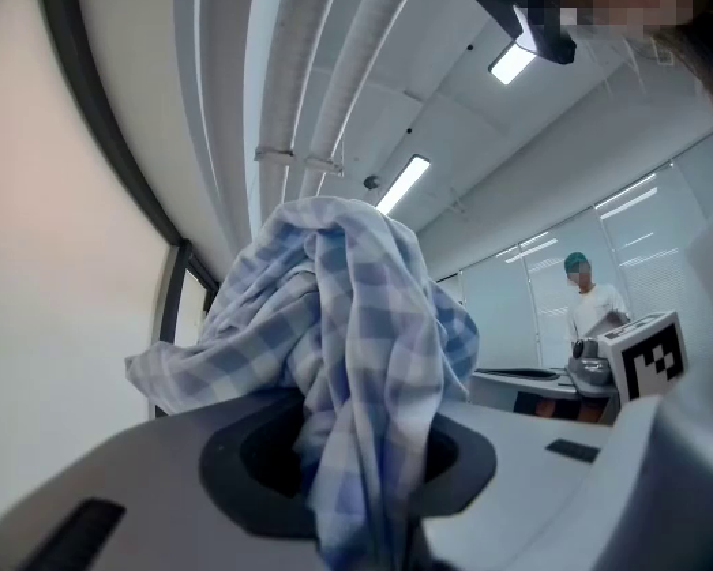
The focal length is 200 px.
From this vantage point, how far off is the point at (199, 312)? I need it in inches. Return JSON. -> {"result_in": 63.4}
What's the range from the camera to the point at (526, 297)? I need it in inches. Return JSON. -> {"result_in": 88.7}
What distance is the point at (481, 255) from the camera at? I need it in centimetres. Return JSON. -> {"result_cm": 285.5}
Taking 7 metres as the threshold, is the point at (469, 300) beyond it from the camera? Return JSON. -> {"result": false}
